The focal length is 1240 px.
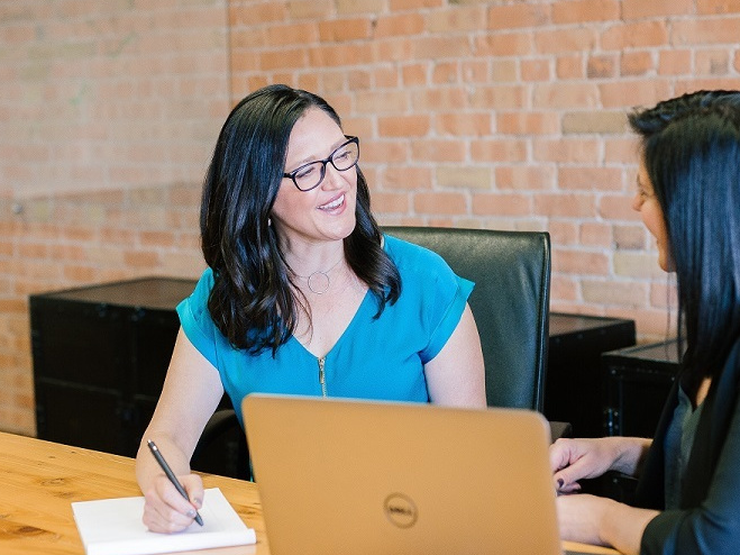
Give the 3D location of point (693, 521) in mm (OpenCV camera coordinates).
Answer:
(343, 259, 1321)

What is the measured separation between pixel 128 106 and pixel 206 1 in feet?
1.58

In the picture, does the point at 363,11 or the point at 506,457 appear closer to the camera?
the point at 506,457

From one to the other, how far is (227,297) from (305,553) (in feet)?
2.77

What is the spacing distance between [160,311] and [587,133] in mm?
1301

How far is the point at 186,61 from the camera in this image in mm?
4082

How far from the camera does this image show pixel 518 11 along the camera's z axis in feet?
11.0

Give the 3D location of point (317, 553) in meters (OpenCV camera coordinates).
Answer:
(-0.06, 0.29, 1.31)

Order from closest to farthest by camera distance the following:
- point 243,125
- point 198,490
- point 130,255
point 198,490 < point 243,125 < point 130,255

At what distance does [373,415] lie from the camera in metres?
1.19

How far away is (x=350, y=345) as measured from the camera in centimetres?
211

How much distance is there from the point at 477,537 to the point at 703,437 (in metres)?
0.35

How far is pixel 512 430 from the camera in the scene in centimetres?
113

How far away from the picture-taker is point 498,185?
136 inches

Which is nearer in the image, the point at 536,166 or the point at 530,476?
the point at 530,476

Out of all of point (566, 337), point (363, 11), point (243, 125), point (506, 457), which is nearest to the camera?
point (506, 457)

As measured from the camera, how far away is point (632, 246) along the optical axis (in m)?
3.23

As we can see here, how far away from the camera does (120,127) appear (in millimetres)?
4276

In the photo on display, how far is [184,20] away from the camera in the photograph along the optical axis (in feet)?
13.3

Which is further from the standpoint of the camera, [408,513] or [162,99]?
[162,99]

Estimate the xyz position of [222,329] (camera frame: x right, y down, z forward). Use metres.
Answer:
(-0.25, 0.09, 2.09)

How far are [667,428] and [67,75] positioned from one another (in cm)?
323

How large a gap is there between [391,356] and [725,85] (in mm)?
1371
